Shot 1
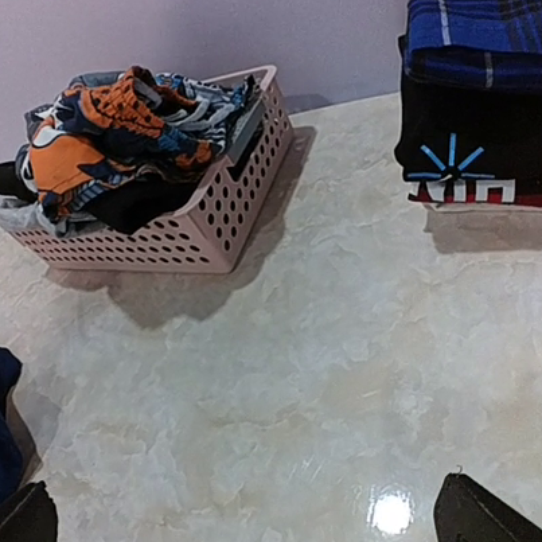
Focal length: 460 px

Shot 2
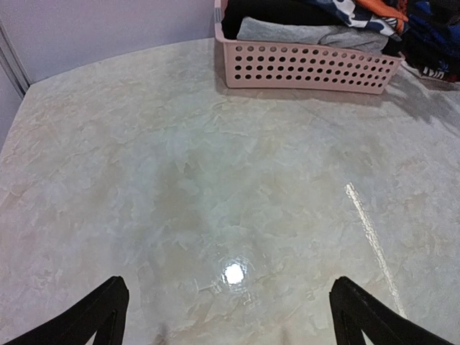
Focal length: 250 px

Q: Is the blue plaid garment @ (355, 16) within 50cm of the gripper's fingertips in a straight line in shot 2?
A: yep
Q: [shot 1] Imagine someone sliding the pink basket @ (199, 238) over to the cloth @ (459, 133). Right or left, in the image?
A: right
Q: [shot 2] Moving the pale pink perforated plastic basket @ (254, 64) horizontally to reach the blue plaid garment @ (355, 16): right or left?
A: right
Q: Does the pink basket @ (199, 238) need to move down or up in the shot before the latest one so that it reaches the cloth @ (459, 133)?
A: up
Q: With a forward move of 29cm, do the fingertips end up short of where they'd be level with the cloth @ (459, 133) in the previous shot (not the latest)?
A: nope
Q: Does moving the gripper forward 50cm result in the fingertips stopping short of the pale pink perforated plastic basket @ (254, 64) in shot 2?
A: nope
